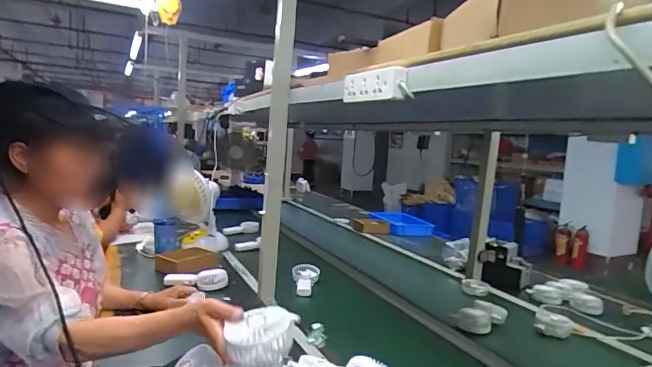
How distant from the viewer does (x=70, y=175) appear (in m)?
0.768

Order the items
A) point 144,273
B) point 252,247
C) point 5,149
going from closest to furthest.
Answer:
point 5,149, point 144,273, point 252,247

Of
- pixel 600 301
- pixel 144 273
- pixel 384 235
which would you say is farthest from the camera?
pixel 384 235

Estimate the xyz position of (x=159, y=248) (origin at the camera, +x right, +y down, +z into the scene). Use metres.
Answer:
(-0.550, 0.213, 1.433)

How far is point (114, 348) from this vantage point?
0.640m

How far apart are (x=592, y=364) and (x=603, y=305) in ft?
1.246

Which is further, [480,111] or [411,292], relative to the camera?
[411,292]

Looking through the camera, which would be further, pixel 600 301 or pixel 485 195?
pixel 485 195

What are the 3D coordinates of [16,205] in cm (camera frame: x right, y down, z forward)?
(-55.4, 3.8, 77.7)

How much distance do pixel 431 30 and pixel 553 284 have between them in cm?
103.3

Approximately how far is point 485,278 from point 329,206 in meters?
1.160

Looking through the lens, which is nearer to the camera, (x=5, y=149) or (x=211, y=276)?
(x=5, y=149)

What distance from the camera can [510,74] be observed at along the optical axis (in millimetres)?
489

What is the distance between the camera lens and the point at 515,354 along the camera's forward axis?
1079 mm

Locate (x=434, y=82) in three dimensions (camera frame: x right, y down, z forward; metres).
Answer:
(0.157, -0.145, 0.626)

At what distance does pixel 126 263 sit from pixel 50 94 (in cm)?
88.0

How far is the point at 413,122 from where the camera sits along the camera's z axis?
1539mm

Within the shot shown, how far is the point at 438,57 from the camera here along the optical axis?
62.6 cm

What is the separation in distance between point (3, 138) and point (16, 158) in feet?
0.176

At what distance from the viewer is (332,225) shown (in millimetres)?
2271

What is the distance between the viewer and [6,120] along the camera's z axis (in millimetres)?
754

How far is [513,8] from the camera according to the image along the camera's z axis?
0.593 meters

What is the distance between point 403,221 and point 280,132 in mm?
1118
